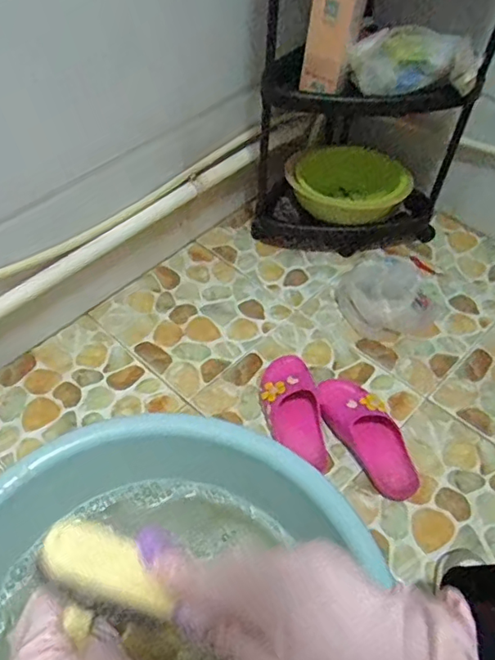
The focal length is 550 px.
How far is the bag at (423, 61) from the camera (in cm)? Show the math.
Edge pixels: (348, 61), (481, 61)
Physical size ≈ 21.5 cm
Apparent size = 481 - 348 = 133 px
Depth = focal length · physical size / apparent size = 550 · 21.5 / 133 = 88.9 cm
